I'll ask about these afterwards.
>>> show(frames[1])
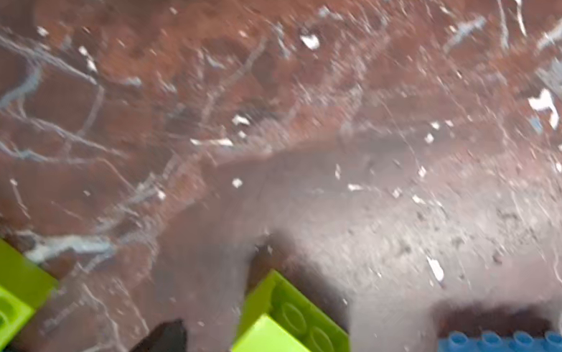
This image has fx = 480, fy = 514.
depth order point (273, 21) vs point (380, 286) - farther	Point (380, 286)
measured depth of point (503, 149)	20.6 cm
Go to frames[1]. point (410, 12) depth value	19.1 cm
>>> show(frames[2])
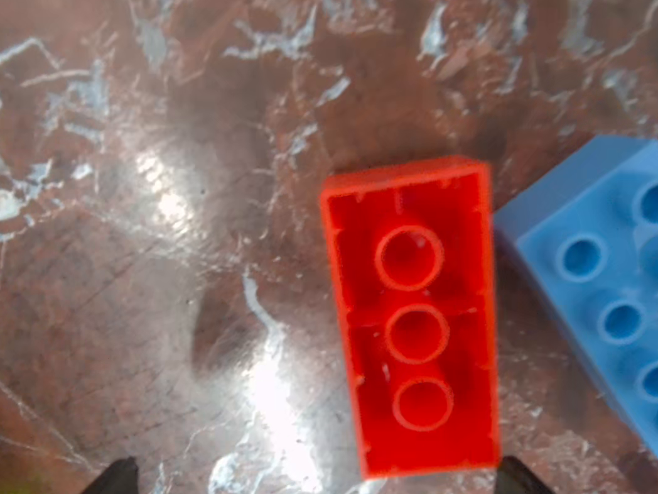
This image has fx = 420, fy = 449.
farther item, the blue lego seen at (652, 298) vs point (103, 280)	Point (103, 280)
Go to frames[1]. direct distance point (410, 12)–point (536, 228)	11.4 cm
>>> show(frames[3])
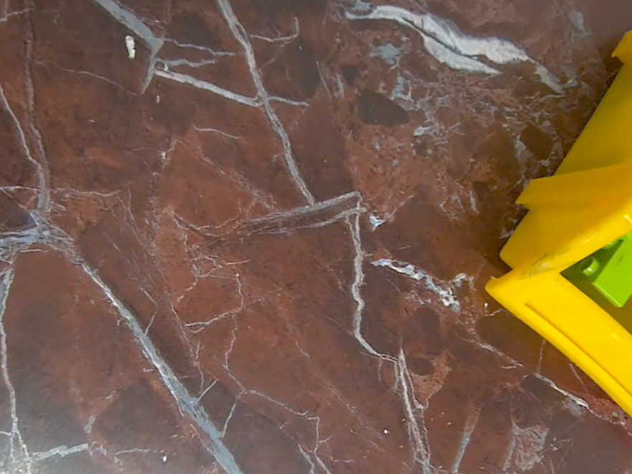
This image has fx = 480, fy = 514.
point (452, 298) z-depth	26.8 cm
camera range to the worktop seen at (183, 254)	22.9 cm
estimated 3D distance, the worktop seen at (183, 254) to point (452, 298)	14.4 cm
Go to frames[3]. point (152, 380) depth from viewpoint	22.4 cm
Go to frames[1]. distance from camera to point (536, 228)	21.6 cm
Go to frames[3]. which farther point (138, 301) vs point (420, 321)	Point (420, 321)
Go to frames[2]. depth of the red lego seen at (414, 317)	9.7 cm
